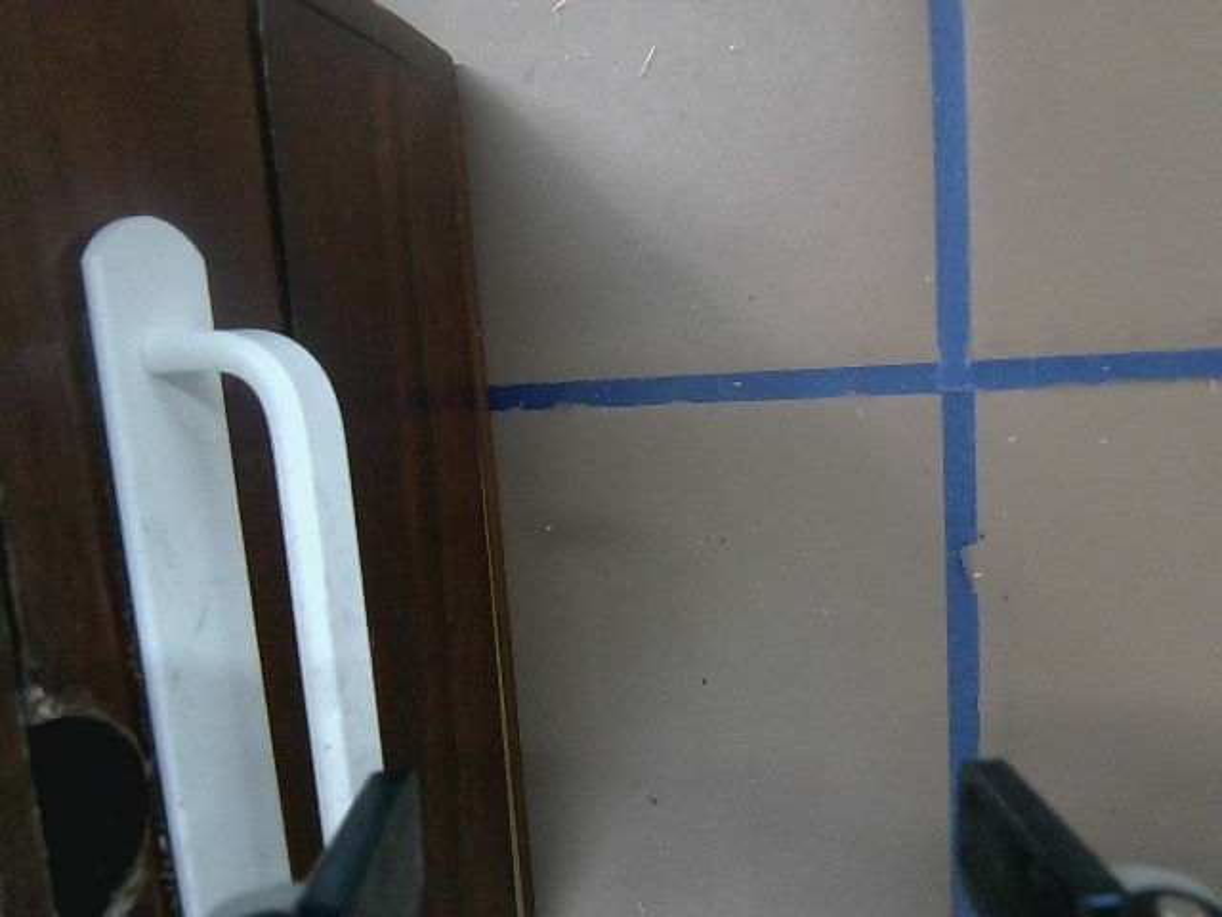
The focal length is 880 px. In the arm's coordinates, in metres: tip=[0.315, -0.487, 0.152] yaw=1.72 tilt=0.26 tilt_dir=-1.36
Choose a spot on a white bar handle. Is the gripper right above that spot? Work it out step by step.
White bar handle: pixel (163, 358)
Spot straight below the gripper: (763, 581)
Offset right in the image ≈ -0.092 m
Offset up in the image ≈ 0.079 m
Image right, in the arm's axes = (cos(yaw), sin(yaw)) = (cos(1.72), sin(1.72)) = (-0.149, 0.989)
Image up, in the arm's axes = (-sin(yaw), cos(yaw)) = (-0.989, -0.149)
Move = offset right × image right + offset up × image up = -0.092 × (-0.149, 0.989) + 0.079 × (-0.989, -0.149) = (-0.064, -0.103) m
Target = tip + move = (0.315, -0.487) + (-0.064, -0.103) = (0.251, -0.590) m
Distance to move = √((-0.064)² + (-0.103)²) = 0.121 m
Lined up (within 0.02 m)? 0.121 ≥ 0.02, so no
